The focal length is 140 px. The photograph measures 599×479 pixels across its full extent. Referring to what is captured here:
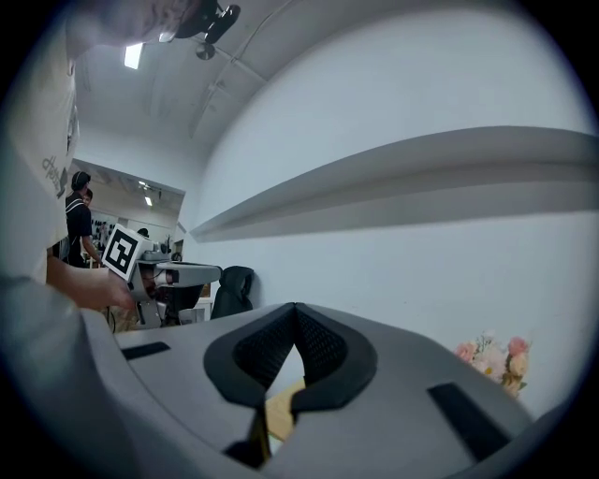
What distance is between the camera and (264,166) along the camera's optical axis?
603mm

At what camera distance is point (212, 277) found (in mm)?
208

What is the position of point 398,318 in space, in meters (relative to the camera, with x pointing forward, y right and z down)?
(0.318, 0.278, 0.229)

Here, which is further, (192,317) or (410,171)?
(192,317)

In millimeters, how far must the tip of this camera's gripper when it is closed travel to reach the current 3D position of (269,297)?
634

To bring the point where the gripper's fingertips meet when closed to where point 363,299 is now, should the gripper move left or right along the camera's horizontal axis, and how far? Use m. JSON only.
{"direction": "right", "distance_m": 0.205}

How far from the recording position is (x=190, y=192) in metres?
1.961

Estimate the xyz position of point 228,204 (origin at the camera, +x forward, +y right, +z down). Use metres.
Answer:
(0.809, -0.434, -0.202)

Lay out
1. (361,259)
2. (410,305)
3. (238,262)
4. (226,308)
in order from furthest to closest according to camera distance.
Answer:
(238,262), (226,308), (361,259), (410,305)

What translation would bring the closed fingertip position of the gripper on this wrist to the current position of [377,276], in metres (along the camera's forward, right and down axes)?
(0.275, 0.239, 0.064)

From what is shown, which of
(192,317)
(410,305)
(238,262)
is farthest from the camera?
(192,317)

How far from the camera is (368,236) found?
1.382 ft

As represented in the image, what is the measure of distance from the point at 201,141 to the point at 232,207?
2477 mm

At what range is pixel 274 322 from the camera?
81 millimetres

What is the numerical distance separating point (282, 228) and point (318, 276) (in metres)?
0.300

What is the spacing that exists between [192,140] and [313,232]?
9.641 feet

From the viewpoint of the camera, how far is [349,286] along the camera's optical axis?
0.432 m

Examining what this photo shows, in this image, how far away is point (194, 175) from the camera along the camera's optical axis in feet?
6.549

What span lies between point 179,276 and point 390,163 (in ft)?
1.718

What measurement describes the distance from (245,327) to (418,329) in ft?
1.492

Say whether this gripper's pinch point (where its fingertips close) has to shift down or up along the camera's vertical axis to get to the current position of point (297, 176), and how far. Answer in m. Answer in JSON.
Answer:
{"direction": "up", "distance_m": 0.252}

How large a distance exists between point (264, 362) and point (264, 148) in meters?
0.814

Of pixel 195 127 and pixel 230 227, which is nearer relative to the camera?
pixel 230 227

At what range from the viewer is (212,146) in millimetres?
2147

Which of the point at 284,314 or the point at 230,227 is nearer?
the point at 284,314

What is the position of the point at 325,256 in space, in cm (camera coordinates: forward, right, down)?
(51.0, 9.5, 7.2)

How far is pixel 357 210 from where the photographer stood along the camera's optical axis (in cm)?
45.9
